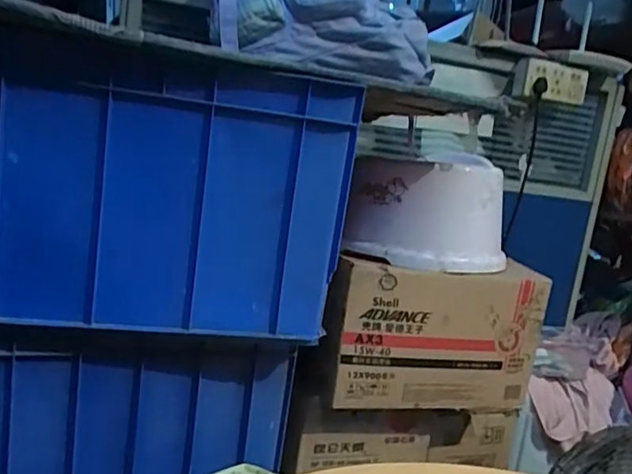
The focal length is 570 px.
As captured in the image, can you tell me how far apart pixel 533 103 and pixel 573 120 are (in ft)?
0.65

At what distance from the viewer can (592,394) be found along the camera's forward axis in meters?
1.46

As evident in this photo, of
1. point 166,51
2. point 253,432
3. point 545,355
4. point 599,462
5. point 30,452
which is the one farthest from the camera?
point 545,355

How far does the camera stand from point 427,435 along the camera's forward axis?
1.11 m

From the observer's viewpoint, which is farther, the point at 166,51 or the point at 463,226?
the point at 463,226

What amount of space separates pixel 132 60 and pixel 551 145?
1.29m

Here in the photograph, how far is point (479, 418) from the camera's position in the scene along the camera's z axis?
1185 mm

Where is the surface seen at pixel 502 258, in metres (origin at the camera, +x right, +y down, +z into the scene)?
(0.355, 0.040, 1.092)

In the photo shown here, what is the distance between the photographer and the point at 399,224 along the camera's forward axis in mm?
1024

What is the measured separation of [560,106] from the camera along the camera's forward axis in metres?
1.58

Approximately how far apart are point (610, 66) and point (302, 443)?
1287mm

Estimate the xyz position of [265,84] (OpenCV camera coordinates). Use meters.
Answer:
(-0.068, -0.203, 0.754)

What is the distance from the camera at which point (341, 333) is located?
94.9 centimetres

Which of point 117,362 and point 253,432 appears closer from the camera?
point 117,362

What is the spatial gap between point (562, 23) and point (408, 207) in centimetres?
156.1

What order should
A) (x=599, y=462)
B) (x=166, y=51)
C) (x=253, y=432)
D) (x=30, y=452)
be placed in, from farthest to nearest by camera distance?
(x=599, y=462)
(x=253, y=432)
(x=30, y=452)
(x=166, y=51)

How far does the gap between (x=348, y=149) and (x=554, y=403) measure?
0.97 metres

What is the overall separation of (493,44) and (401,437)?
3.293 ft

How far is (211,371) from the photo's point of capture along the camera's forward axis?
2.836 ft

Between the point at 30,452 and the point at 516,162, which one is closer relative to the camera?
the point at 30,452

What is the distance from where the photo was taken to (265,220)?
873 mm

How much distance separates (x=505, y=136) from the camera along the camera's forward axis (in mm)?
1573

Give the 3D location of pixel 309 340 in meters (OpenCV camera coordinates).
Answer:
(-0.010, 0.154, 0.845)
